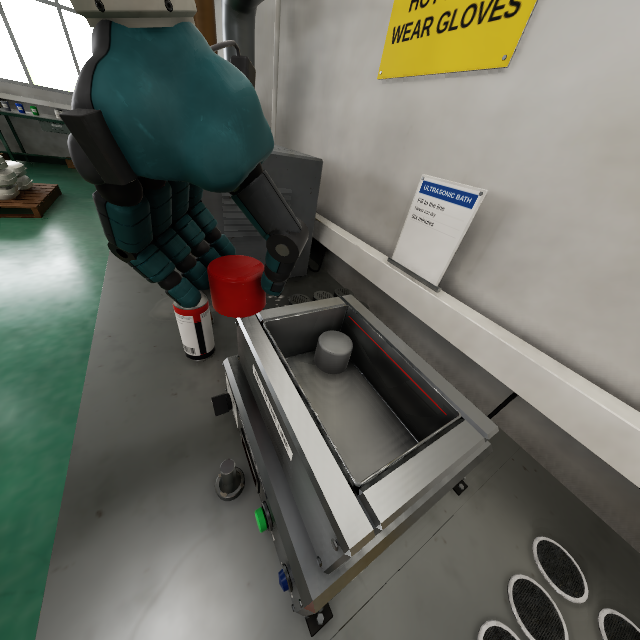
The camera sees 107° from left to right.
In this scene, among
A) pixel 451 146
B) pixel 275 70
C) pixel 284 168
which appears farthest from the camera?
pixel 275 70

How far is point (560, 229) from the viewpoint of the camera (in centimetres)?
40.8

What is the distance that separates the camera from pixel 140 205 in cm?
18.2

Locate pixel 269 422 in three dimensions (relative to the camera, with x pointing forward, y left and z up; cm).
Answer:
(30.7, 6.6, -13.3)

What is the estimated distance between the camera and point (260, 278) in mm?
268

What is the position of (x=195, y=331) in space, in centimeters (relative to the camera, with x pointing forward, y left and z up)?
(49.0, 25.8, -2.4)

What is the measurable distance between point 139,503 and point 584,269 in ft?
2.548

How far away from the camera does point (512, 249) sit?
0.470 m

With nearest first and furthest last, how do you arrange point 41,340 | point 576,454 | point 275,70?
point 576,454 → point 275,70 → point 41,340

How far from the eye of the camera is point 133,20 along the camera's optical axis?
116mm

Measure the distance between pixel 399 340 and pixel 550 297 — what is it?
0.311m

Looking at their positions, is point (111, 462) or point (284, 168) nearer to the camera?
point (111, 462)

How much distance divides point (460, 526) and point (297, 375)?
35.0cm

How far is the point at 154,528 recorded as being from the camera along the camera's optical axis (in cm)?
31.6

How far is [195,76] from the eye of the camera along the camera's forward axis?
0.132 metres

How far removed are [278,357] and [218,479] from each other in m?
0.221

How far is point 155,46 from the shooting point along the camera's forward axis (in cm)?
12.2

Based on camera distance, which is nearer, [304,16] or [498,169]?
[498,169]

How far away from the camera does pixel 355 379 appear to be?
0.428m

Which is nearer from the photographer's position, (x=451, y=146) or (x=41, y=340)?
(x=451, y=146)

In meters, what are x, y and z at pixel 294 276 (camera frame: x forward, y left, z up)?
(0.901, 0.097, 0.166)

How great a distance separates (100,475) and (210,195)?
2.013 feet

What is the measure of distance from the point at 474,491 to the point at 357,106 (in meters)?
1.029
